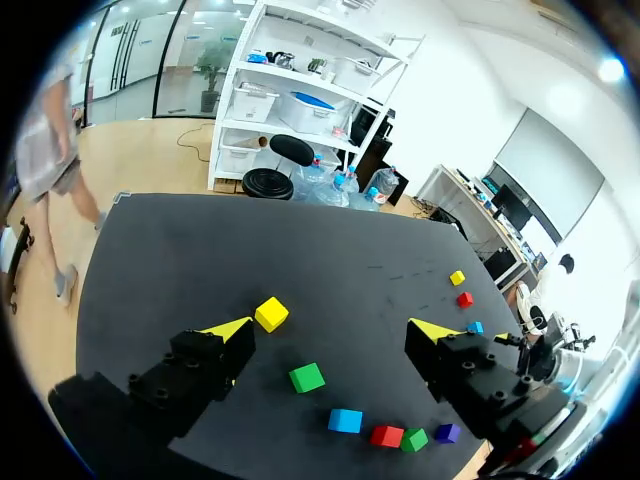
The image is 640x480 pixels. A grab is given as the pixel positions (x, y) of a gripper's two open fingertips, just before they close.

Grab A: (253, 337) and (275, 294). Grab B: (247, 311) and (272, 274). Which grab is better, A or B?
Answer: A

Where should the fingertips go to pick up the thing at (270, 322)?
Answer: [[256, 304], [283, 331]]

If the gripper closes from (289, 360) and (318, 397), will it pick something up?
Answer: Yes

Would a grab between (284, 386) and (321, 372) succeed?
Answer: Yes

